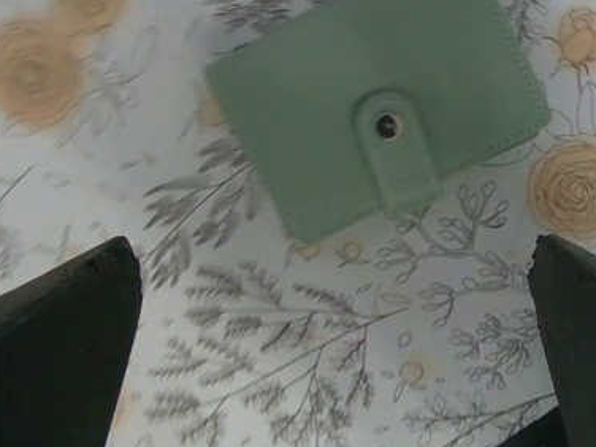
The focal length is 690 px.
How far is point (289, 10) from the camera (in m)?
0.26
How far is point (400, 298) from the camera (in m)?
0.27
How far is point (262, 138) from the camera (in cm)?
24.9
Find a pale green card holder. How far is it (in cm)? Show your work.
Position in the image: (381, 91)
Edge pixels: (256, 166), (512, 30)
Apparent size = √((512 − 256)² + (166 − 30)²) = 290 px
Physical size ≈ 10.2 cm
Depth = focal length × physical size ÷ apparent size = 690 × 10.2 ÷ 290 = 24.3 cm
